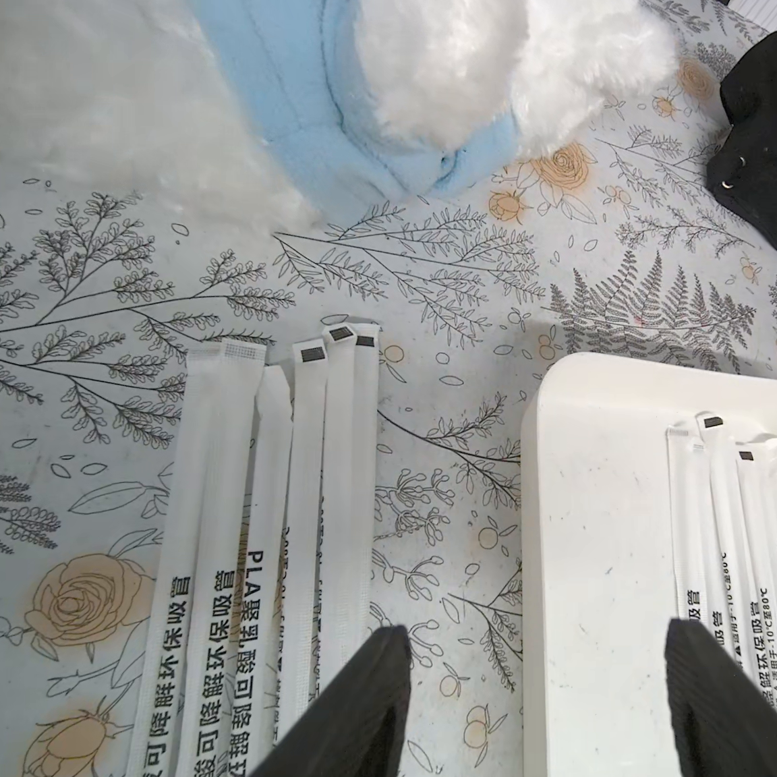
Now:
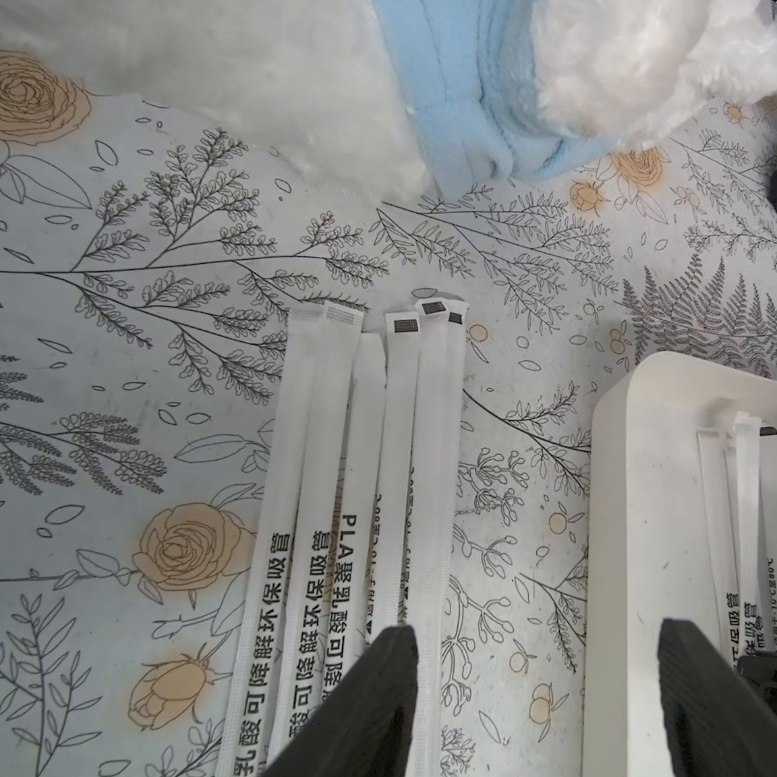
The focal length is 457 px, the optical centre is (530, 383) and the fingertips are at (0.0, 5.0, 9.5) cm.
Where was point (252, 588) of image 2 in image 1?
[153, 635]
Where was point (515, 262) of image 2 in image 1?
[432, 278]
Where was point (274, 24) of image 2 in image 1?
[89, 75]
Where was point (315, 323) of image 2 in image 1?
[213, 361]
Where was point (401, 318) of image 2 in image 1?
[307, 347]
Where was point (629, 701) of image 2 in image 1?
[549, 720]
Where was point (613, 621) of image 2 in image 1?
[540, 635]
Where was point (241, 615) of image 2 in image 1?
[142, 664]
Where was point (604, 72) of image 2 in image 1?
[426, 82]
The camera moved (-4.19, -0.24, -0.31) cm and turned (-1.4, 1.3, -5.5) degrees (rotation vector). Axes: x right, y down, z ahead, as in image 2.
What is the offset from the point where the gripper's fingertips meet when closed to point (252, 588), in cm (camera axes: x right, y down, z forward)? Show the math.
In image 1: (153, 635)
Lens distortion: small
With the camera's turn undone = (153, 635) rotated by (1.4, -1.3, 5.5) degrees = (118, 588)
Disparity in x = 118 − 252 = -134 px
Pixels from centre = 118 − 530 = -412 px
Depth = (focal length × move right − pixels from centre × move ahead) / disparity = (457 × (-4.19) − (-412) × (-0.31)) / (-134) = (-1914.83 − 127.72) / (-134) = -2042.55 / (-134) = 15.2 cm
Right of the camera ≈ -9.3 cm
Down from the camera ≈ 6.4 cm
Offset = (right, down, depth) − fingertips = (-9.3, 6.4, 15.2) − (0.0, 5.0, 9.5) = (-9.3, 1.4, 5.7) cm
Between the fingers? no
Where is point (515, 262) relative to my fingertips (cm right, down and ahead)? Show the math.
In image 1: (432, 278)
Lens distortion: small
With the camera's turn undone = (432, 278) rotated by (1.4, -1.3, 5.5) degrees = (432, 256)
Disparity in x = 432 − 515 = -83 px
Pixels from centre = 432 − 530 = -98 px
Depth = (focal length × move right − pixels from centre × move ahead) / disparity = (457 × (-4.19) − (-98) × (-0.31)) / (-83) = (-1914.83 − 30.38) / (-83) = -1945.21 / (-83) = 23.4 cm
Right of the camera ≈ -0.8 cm
Down from the camera ≈ -5.8 cm
Offset = (right, down, depth) − fingertips = (-0.8, -5.8, 23.4) − (0.0, 5.0, 9.5) = (-0.8, -10.8, 13.9) cm
Between the fingers? no
